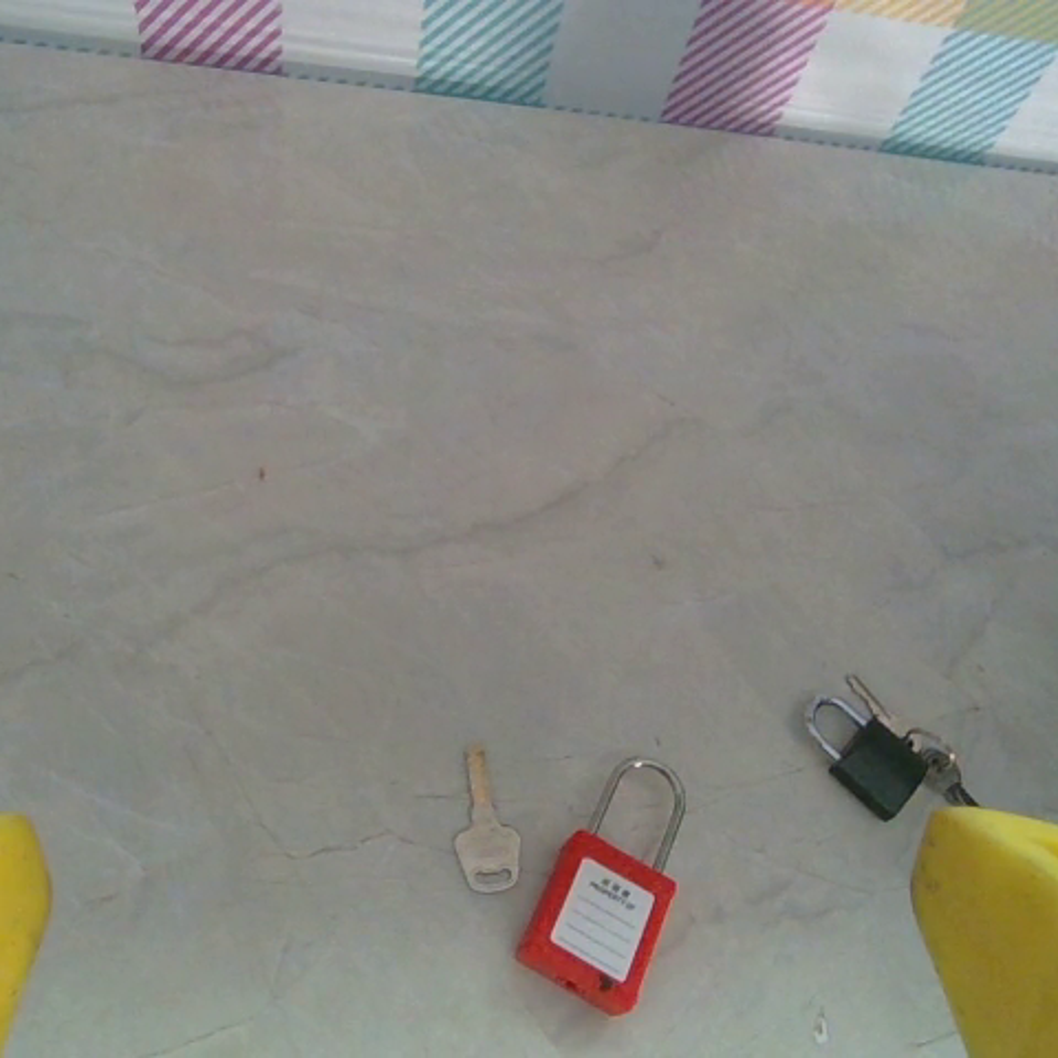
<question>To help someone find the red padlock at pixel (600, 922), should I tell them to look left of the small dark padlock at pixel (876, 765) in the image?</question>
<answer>yes</answer>
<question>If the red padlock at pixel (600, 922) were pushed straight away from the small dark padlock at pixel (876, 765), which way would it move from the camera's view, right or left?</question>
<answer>left</answer>
